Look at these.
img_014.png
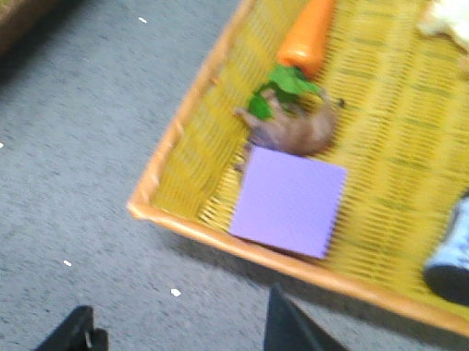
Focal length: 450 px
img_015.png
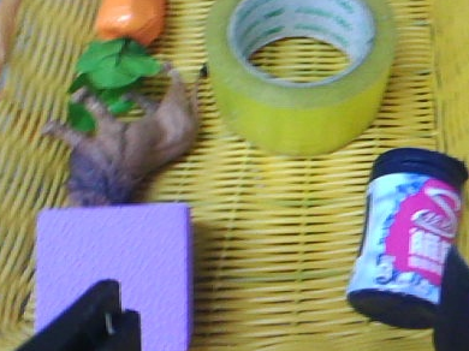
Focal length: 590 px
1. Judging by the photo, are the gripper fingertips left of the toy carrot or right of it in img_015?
right
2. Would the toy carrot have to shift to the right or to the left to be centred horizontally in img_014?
left
